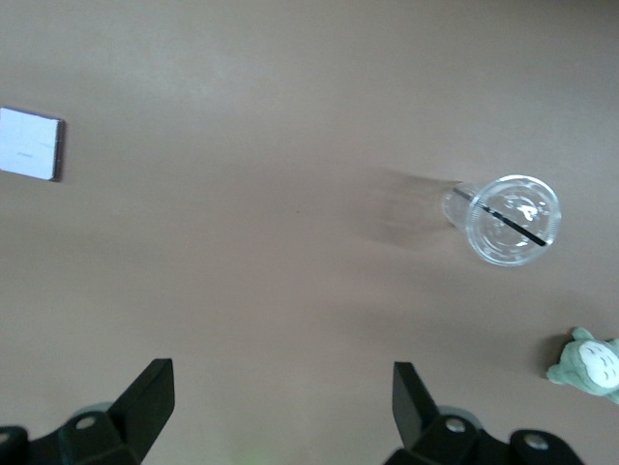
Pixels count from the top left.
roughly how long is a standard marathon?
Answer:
A marathon is about 42.2 km long.
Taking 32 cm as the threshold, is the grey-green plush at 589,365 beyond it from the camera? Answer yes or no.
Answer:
Yes
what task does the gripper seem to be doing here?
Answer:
Not clear, the open gripper isn't holding anything.
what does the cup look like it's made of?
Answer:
It looks like clear plastic or glass.
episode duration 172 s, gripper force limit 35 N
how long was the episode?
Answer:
The episode lasted 172 s.
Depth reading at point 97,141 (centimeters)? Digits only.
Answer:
52.0
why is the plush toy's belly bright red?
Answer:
It isn't, it's white.
